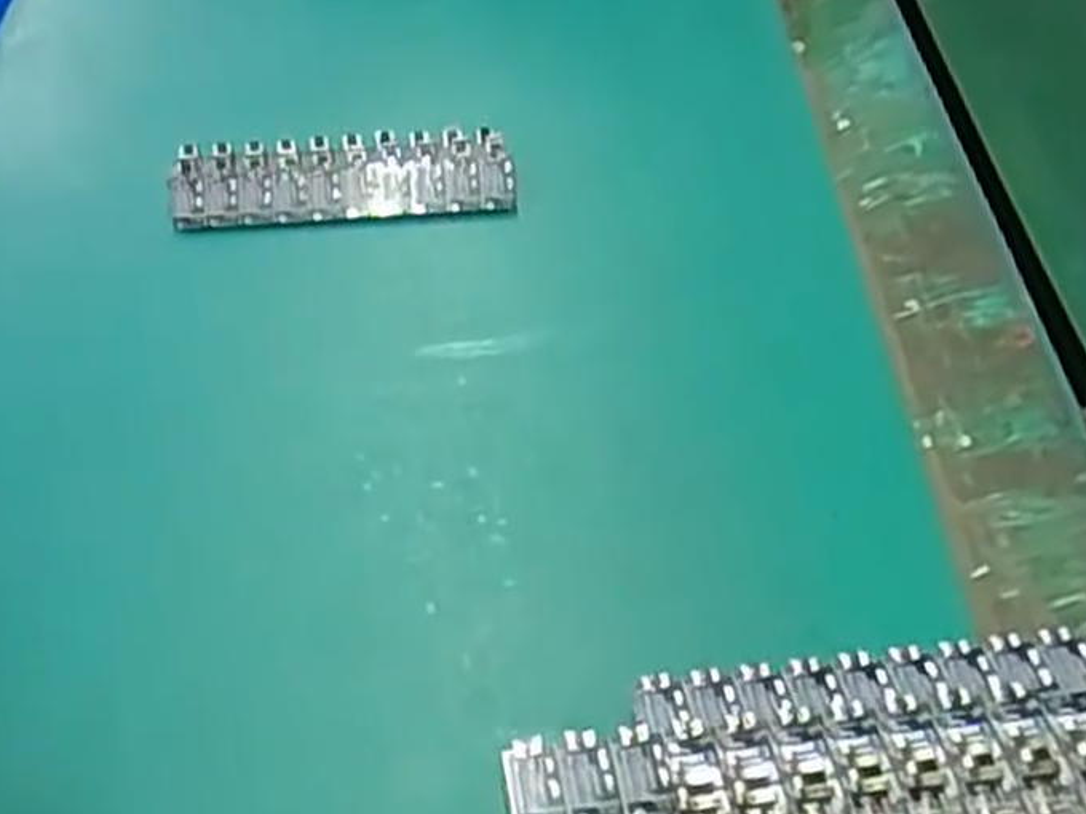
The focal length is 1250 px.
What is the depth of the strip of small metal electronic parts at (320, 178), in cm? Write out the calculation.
Endpoints: (169, 189), (515, 167)
Actual size ~ 11.2 cm
Apparent size = sqrt((515 - 169)**2 + (189 - 167)**2) = 347 px
Depth = focal length * actual size / apparent size = 1250 * 11.2 / 347 = 40.3 cm
